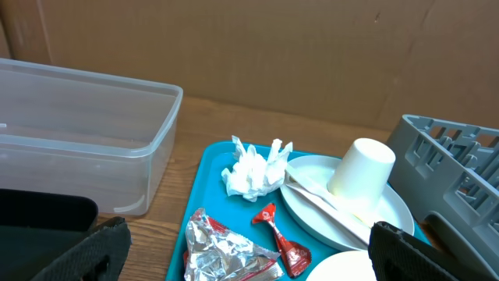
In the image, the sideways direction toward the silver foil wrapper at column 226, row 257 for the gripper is left.
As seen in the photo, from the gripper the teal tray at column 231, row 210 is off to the left.
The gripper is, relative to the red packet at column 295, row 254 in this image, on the left.
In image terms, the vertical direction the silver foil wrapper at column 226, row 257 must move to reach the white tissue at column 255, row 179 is up.
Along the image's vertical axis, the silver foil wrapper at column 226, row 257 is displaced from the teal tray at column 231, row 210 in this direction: down.
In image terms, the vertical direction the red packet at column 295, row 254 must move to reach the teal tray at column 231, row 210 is up.
